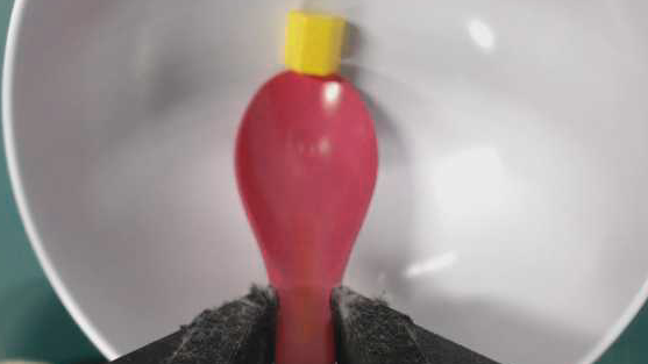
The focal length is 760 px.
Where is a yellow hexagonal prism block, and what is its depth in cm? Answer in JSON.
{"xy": [314, 42], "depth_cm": 19.4}
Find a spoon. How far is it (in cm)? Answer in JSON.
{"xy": [305, 163], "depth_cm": 18.6}
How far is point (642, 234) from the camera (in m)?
0.17
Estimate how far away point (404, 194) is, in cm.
22.5
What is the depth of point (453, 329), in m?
0.21
